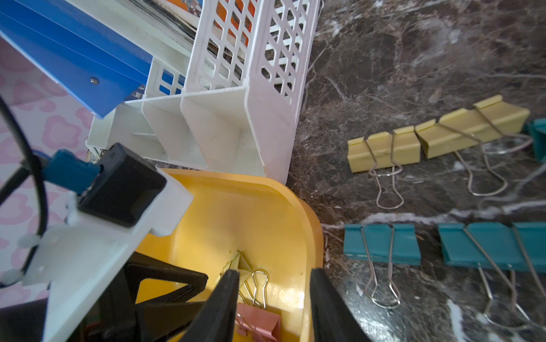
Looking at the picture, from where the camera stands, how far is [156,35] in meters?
0.21

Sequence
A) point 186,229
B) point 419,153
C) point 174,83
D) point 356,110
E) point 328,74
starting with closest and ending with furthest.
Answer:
1. point 419,153
2. point 356,110
3. point 328,74
4. point 174,83
5. point 186,229

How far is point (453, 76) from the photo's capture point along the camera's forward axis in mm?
153

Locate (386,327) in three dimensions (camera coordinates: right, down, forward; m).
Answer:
(0.091, 0.114, 0.150)

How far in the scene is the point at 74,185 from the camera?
88 mm

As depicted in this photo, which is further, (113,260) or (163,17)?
(163,17)

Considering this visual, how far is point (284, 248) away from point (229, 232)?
0.08 m

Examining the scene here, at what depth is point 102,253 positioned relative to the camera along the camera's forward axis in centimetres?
10.0

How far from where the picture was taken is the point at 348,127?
0.19 metres

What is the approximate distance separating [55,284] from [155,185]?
6.1cm

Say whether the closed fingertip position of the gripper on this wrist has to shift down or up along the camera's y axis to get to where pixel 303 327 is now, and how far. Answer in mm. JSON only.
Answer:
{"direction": "down", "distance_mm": 38}

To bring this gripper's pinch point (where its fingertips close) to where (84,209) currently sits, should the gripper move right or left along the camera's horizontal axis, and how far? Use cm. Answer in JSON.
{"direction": "left", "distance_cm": 8.8}

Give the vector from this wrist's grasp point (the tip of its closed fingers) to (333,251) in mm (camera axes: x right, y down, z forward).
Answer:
(58, 18, 83)

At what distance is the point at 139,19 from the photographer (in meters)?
0.19

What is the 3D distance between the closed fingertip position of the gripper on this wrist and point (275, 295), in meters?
0.12

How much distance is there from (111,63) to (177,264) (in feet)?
0.86

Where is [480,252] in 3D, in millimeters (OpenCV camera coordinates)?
(130, 47, 118)

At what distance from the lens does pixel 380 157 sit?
0.513 ft

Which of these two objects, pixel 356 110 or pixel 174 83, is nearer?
pixel 356 110

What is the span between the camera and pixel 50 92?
0.54 m

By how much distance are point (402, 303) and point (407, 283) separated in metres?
0.01

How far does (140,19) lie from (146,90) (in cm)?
6.7

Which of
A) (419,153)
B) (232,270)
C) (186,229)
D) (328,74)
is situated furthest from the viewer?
(186,229)

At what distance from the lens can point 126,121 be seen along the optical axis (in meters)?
0.28

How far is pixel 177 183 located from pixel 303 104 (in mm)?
160

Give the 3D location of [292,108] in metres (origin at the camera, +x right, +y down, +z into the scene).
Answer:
(0.023, -0.063, 0.206)

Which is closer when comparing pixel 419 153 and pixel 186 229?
pixel 419 153
